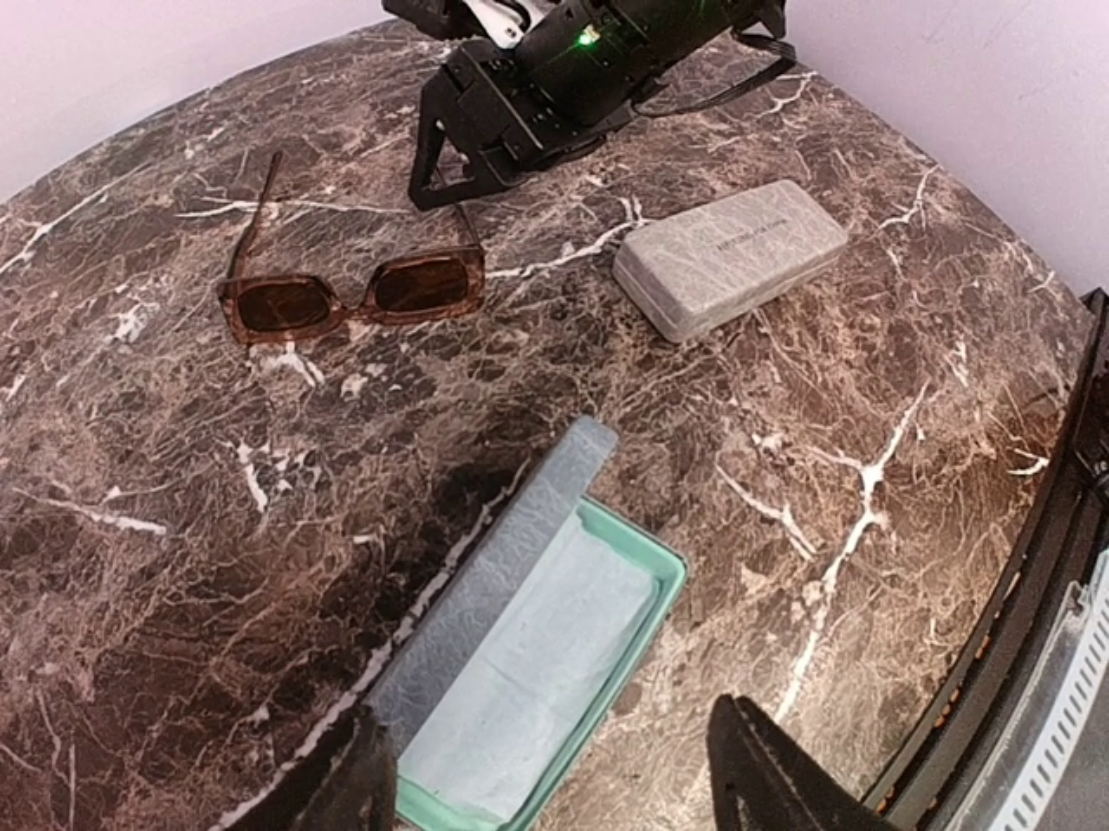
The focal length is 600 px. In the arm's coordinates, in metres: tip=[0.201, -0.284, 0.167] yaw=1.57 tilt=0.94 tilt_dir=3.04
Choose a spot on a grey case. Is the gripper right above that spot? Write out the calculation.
Grey case: pixel (702, 267)
Where the gripper would land: (505, 729)
Gap right in the image ≈ 0.104 m
Gap up in the image ≈ 0.230 m
Image right, in the arm's axes = (cos(yaw), sin(yaw)) = (cos(1.57), sin(1.57)) = (0.001, 1.000)
Image up, in the arm's axes = (-sin(yaw), cos(yaw)) = (-1.000, 0.001)
Move = gap right × image right + gap up × image up = 0.104 × (0.001, 1.000) + 0.230 × (-1.000, 0.001) = (-0.230, 0.104) m
Target = tip + move = (0.201, -0.284) + (-0.230, 0.104) = (-0.029, -0.180) m
Length of the move = √((-0.230)² + 0.104²) = 0.252 m
Lined up (within 0.02 m)? 0.252 ≥ 0.02, so no
